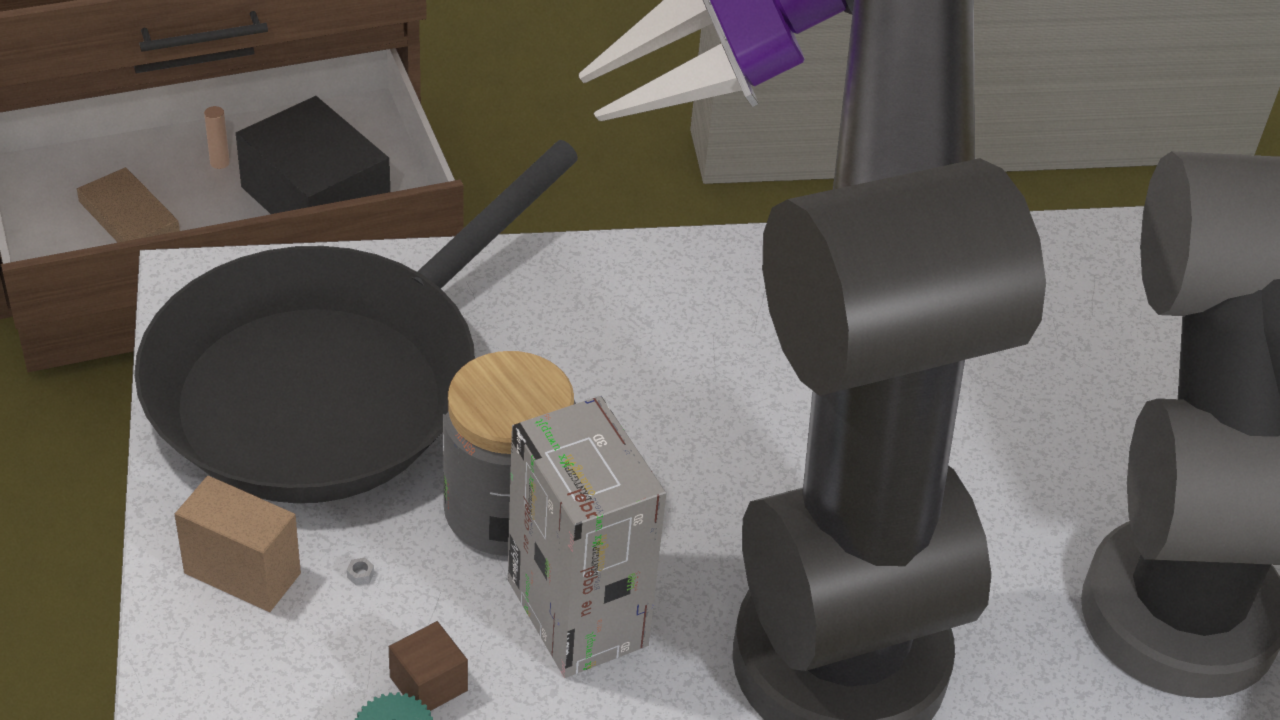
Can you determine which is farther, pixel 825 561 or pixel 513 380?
pixel 513 380

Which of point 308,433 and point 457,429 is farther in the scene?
point 308,433

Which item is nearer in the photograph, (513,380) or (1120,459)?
(513,380)

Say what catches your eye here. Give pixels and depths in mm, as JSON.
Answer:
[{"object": "nut", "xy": [357, 566], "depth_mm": 1331}, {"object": "block", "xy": [429, 666], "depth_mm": 1239}]

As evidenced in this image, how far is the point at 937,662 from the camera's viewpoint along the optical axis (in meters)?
1.269

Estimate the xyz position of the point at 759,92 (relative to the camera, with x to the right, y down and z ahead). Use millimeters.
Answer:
(172, -385, 2834)

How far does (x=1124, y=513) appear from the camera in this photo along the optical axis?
4.640ft

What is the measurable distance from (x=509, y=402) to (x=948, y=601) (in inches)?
12.25

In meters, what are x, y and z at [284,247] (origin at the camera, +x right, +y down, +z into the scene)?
(-0.280, -0.089, 1.550)

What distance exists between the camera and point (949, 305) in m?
1.039

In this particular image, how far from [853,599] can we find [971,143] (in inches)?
11.06

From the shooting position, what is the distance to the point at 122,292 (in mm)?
2327

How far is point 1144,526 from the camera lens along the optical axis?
4.114 feet

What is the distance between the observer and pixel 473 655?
129.1 centimetres

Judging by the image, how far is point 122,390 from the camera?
8.481 ft

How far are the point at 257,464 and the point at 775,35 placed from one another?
498 mm

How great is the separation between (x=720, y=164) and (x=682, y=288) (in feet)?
4.586

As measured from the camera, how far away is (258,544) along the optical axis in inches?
49.71
